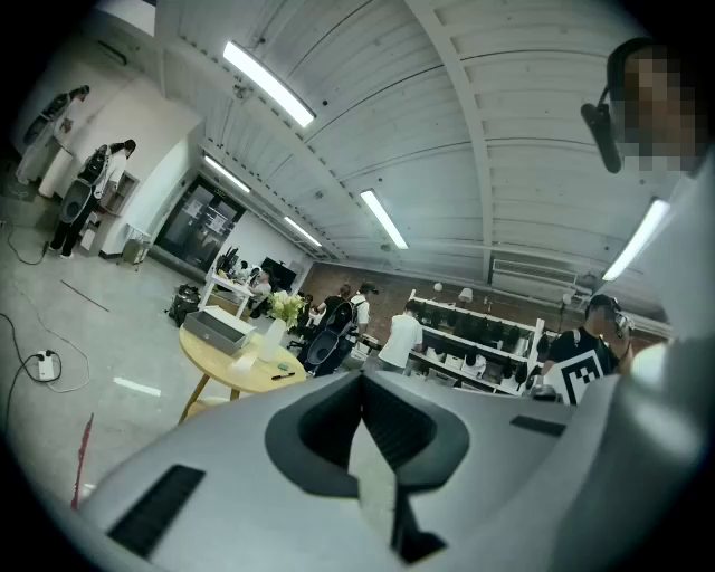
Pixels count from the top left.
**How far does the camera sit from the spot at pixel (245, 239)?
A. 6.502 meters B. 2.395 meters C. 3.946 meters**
C. 3.946 meters

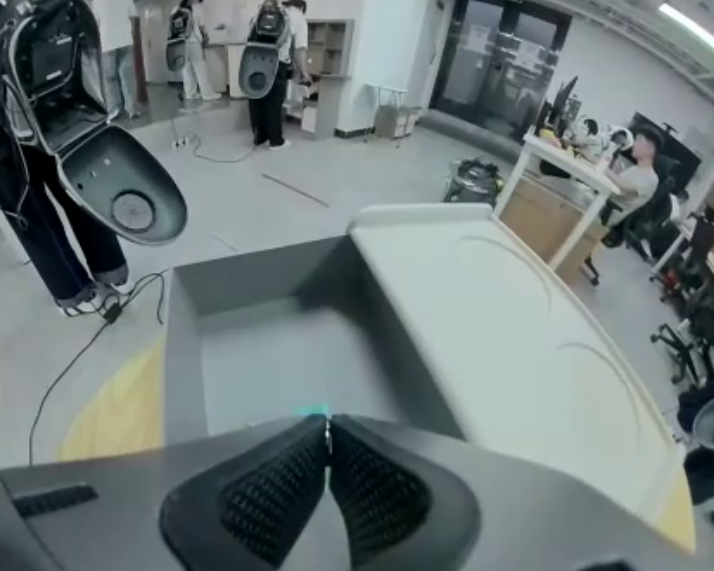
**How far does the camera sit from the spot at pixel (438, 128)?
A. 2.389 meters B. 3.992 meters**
B. 3.992 meters

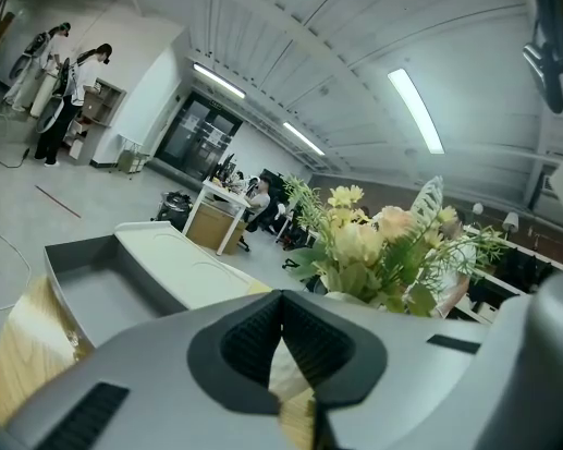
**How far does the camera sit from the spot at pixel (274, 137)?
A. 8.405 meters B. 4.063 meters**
B. 4.063 meters

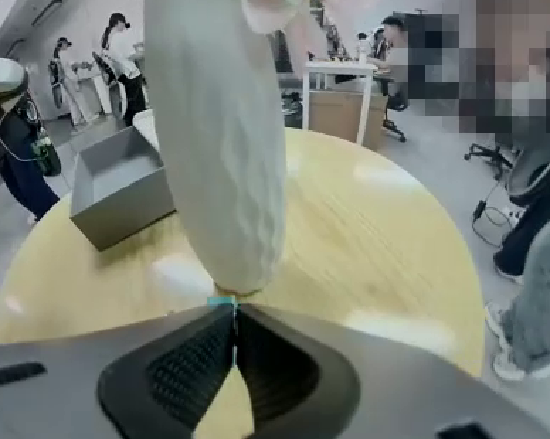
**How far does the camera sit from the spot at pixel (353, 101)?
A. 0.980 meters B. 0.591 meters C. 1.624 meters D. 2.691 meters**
C. 1.624 meters

